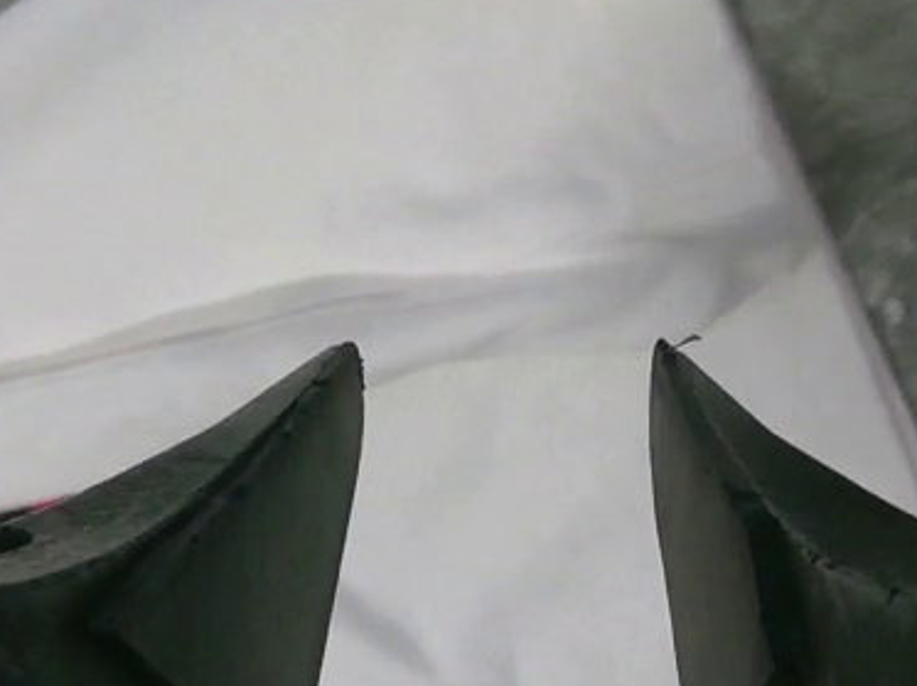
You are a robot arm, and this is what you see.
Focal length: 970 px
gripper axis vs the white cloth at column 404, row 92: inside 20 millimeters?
no
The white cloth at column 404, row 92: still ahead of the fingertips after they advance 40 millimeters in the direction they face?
yes
